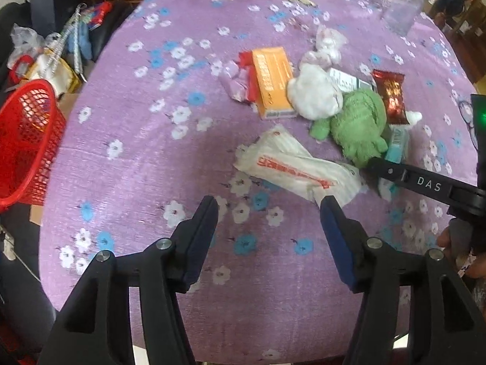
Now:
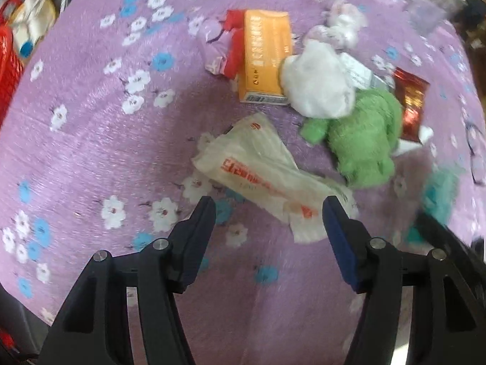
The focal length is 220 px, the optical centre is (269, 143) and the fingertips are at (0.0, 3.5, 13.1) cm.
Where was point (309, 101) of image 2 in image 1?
[310, 106]
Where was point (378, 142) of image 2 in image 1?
[368, 126]
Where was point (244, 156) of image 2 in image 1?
[272, 154]
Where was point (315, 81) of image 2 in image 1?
[312, 92]
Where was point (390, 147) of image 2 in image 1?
[379, 129]
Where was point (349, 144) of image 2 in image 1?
[347, 132]
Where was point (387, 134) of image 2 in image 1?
[374, 120]
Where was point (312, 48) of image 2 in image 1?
[305, 70]
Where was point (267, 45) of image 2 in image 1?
[273, 74]
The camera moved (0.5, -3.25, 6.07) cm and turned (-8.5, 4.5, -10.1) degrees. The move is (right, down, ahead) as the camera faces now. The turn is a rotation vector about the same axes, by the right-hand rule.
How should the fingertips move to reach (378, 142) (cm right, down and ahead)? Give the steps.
Same point in image 1: (368, 126)
Lens distortion: large, but it mostly cancels out here
With the camera's turn undone = (368, 126) rotated by (8.5, -4.5, 10.1) degrees = (354, 110)
Shift in y = 110 − 142 = -32 px
Pixels from centre = 110 − 143 = -33 px
Depth = (focal length × move down − pixels from centre × move ahead) / shift = (220 × (-3.25) − (-33) × 6.07) / (-32) = (-715 − (-200.31)) / (-32) = -514.69 / (-32) = 16.1 cm
Right of the camera ≈ 8.7 cm
Down from the camera ≈ -0.1 cm
From the fingertips = (right, down, depth) − fingertips = (8.7, -0.1, 16.1) − (0.0, 3.5, 13.1) = (8.7, -3.6, 3.0) cm
Between the fingers? no
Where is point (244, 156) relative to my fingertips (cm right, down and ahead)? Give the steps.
Same point in image 1: (272, 154)
Lens distortion: small
With the camera's turn undone = (272, 154) rotated by (8.5, -4.5, 10.1) degrees = (256, 120)
Shift in y = 120 − 156 = -36 px
Pixels from centre = 120 − 143 = -23 px
Depth = (focal length × move down − pixels from centre × move ahead) / shift = (220 × (-3.25) − (-23) × 6.07) / (-36) = (-715 − (-139.61)) / (-36) = -575.39 / (-36) = 16.0 cm
Right of the camera = (x − centre x) × depth / focal length = (244 − 269) × 16.0 / 220 = -1.8 cm
Down from the camera = (y − centre y) × depth / focal length = (156 − 143) × 16.0 / 220 = 0.9 cm
From the fingertips = (right, down, depth) − fingertips = (-1.8, 0.9, 16.0) − (0.0, 3.5, 13.1) = (-1.8, -2.6, 2.9) cm
Between the fingers? no
